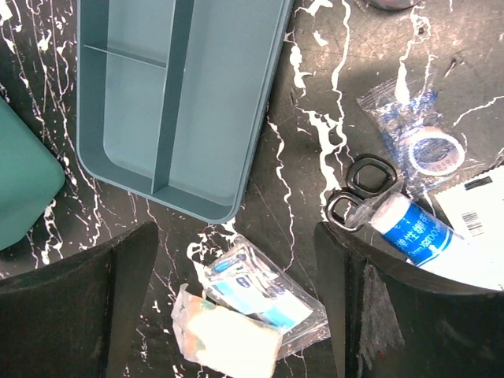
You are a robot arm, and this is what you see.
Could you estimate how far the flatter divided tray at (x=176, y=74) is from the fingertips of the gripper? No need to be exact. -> roughly 148 mm
